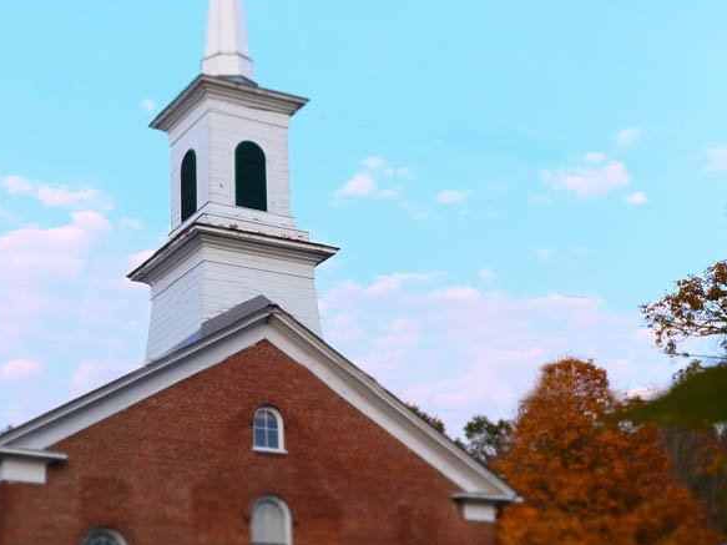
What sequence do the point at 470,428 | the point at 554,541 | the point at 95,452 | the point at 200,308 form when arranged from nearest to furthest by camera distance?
the point at 554,541 → the point at 470,428 → the point at 95,452 → the point at 200,308

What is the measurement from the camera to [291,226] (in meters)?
26.9

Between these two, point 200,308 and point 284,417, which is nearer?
point 284,417

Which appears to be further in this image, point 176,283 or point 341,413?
point 176,283

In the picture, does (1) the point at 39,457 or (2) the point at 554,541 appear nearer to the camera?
(2) the point at 554,541

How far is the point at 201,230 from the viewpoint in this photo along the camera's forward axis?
82.5 feet

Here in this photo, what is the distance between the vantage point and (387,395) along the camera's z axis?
14.7 meters

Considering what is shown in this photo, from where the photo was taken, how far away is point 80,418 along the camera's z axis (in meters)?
15.3

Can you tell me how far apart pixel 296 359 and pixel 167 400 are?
1901 millimetres

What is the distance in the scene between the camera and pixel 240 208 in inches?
1033

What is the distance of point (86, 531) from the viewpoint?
13.8 m

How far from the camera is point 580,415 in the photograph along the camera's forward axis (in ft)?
27.0

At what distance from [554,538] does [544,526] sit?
0.24 metres

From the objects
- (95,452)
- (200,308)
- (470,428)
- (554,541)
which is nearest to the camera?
(554,541)

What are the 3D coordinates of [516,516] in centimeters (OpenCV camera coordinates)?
(108, 174, 845)

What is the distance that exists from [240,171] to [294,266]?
8.46 feet

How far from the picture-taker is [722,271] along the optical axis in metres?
17.2

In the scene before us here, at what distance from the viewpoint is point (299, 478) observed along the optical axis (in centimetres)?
1406

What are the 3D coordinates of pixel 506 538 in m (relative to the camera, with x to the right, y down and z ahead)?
(0.98, 1.84, 8.23)

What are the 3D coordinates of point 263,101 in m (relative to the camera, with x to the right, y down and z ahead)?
(-2.38, -4.06, 27.61)

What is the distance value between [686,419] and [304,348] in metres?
12.7

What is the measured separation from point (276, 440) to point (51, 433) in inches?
115

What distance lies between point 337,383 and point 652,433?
28.3ft
